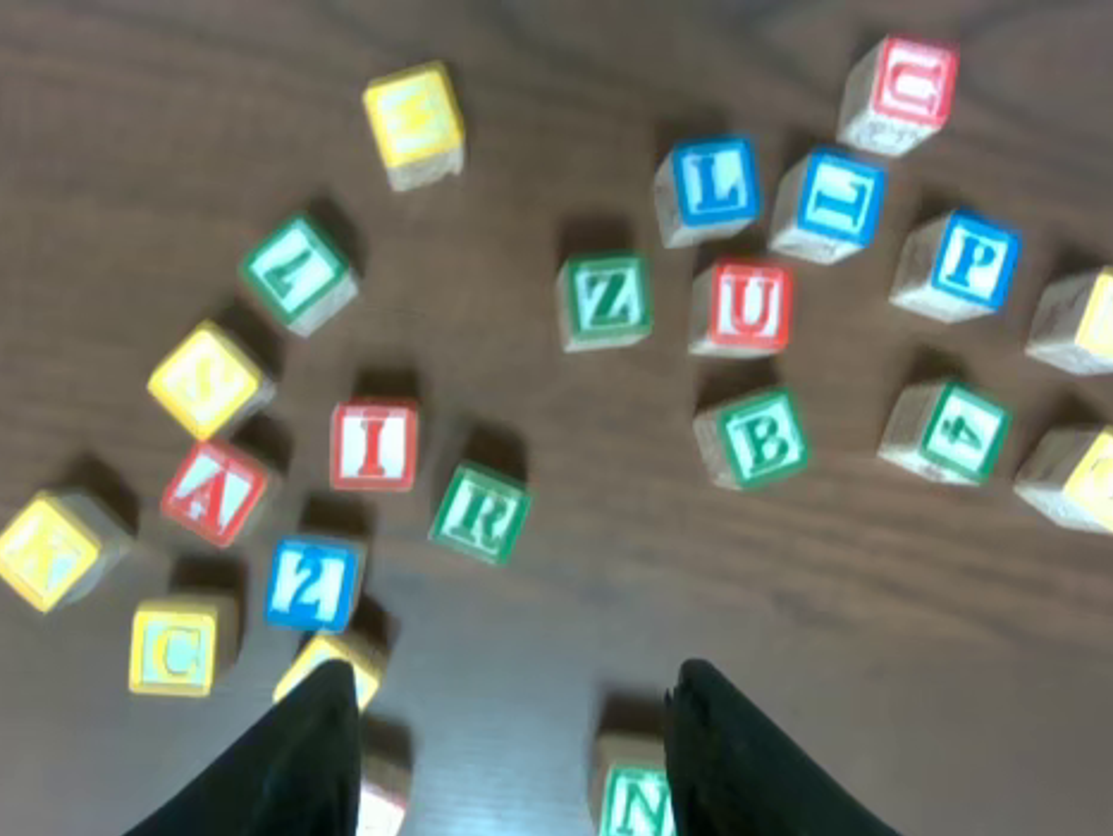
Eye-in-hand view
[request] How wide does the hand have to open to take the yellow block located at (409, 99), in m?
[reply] roughly 0.032 m
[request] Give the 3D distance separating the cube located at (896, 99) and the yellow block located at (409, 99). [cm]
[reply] roughly 18.5 cm
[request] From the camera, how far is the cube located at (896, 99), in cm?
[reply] roughly 29.4 cm
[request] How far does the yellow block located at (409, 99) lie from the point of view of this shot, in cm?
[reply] roughly 28.5 cm
